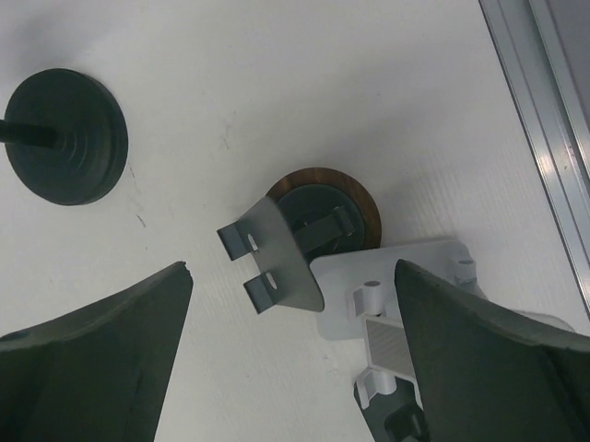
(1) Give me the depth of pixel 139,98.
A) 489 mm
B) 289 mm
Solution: B
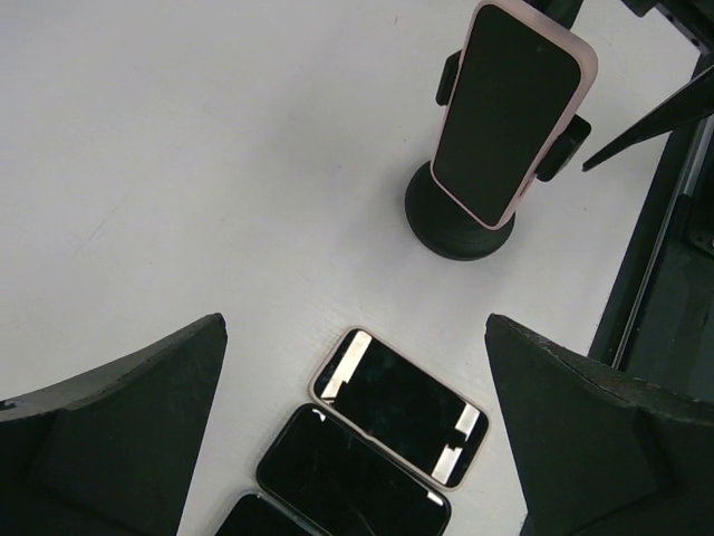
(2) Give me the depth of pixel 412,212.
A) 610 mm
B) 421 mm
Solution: B
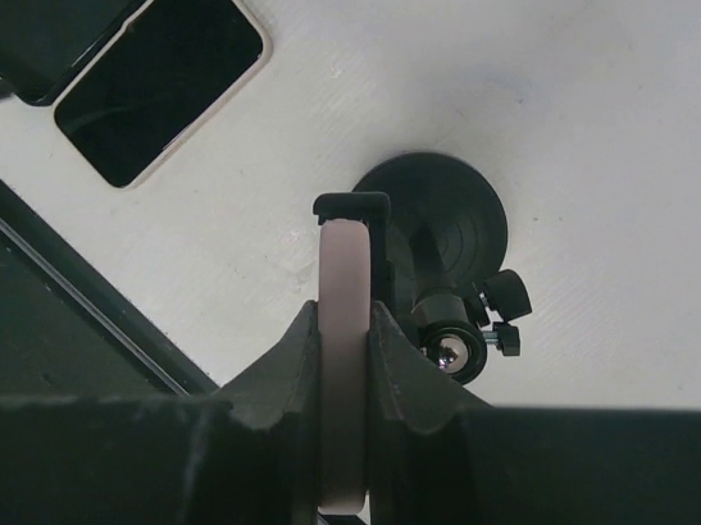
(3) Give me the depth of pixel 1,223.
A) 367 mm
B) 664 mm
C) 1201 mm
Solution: A
